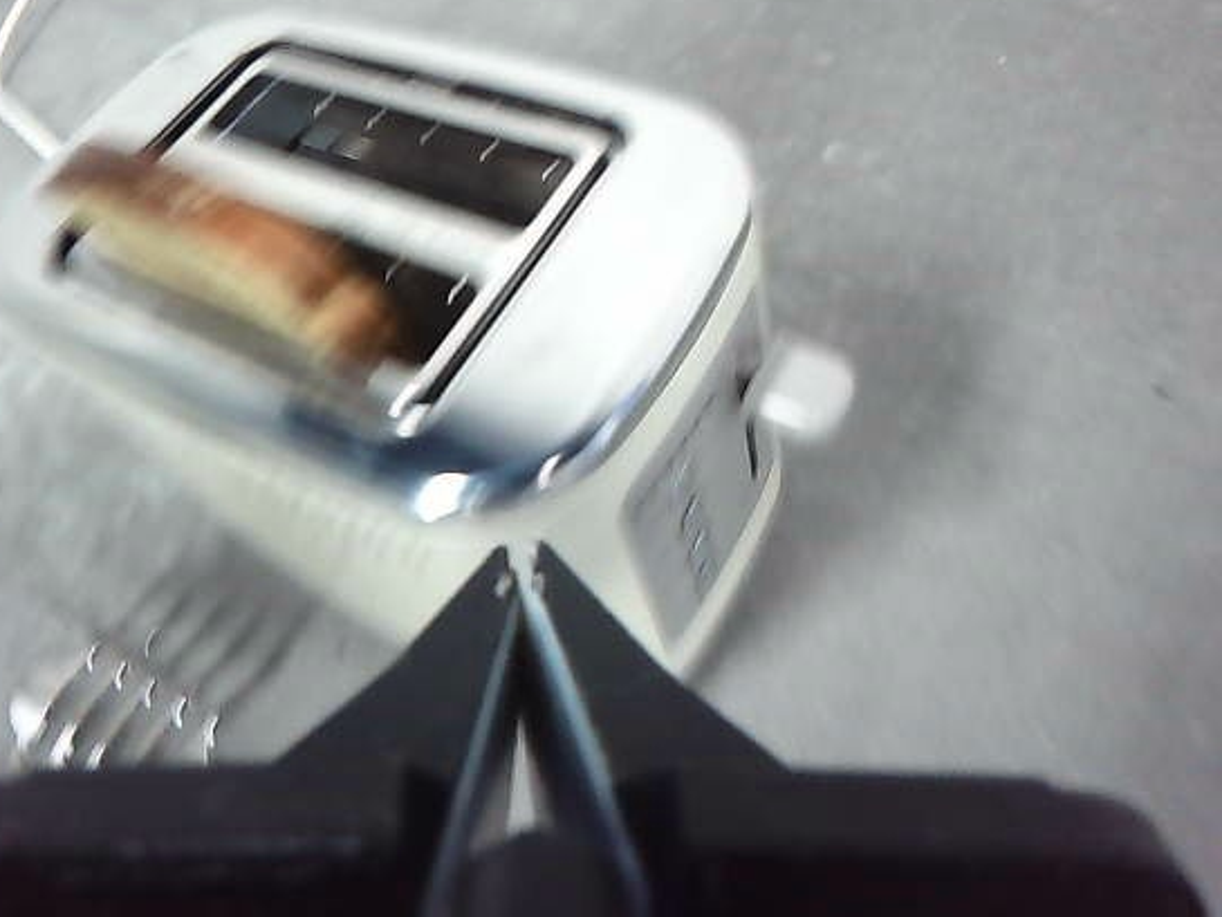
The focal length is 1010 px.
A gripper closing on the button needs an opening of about 2.5 centimeters.
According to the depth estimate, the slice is 26.9 centimeters from the camera.
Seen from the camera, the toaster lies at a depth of 26.9 centimeters.
